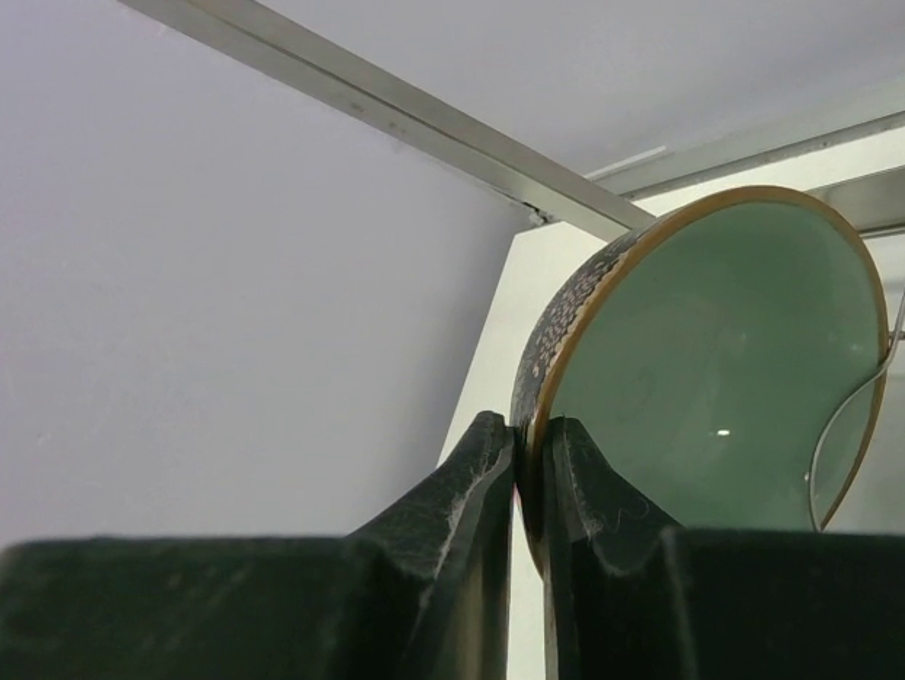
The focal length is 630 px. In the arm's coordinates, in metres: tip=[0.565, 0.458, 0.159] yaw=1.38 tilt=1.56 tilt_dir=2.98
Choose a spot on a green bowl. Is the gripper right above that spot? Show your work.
Green bowl: pixel (715, 364)
Spot straight below the gripper: (753, 508)
Offset right in the image ≈ 0.014 m, after correcting for the viewing angle (in raw pixels, the point is left of the landing spot)
Offset up in the image ≈ 0.033 m
Image right, in the arm's axes = (cos(yaw), sin(yaw)) = (cos(1.38), sin(1.38)) = (0.190, 0.982)
Image up, in the arm's axes = (-sin(yaw), cos(yaw)) = (-0.982, 0.190)
Move = offset right × image right + offset up × image up = 0.014 × (0.190, 0.982) + 0.033 × (-0.982, 0.190) = (-0.030, 0.020) m
Goal = tip + move = (0.565, 0.458) + (-0.030, 0.020) = (0.535, 0.478) m
Distance to move = √((-0.030)² + 0.020²) = 0.036 m
Lined up (within 0.02 m)? 0.036 ≥ 0.02, so no
